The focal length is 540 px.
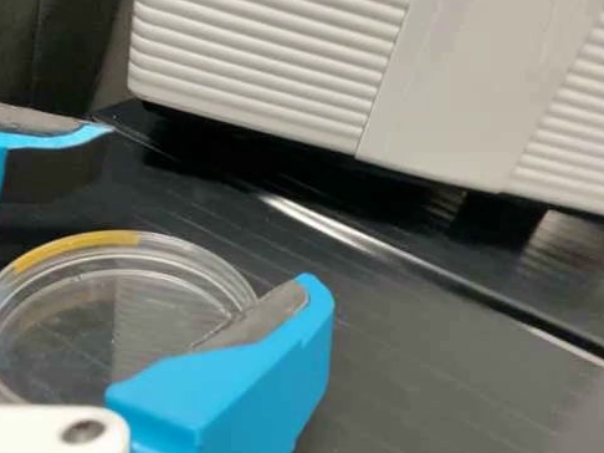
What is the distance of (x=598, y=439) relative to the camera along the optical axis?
8.51 inches

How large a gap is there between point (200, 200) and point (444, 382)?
0.148m

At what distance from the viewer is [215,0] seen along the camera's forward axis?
238 mm

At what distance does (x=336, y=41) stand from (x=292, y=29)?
0.066ft

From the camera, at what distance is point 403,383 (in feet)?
0.696

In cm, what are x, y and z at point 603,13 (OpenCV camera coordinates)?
(12.8, -9.0, 23.5)

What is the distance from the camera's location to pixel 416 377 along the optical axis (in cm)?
21.7

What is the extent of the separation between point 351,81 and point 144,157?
126 millimetres

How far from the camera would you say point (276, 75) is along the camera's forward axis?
0.253 m

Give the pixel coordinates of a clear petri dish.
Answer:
(111,312)

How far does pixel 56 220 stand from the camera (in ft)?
0.784

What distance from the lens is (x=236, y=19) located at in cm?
24.1

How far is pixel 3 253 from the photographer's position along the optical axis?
0.214 m

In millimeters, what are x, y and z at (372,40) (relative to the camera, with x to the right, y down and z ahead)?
(31, -83, 244)
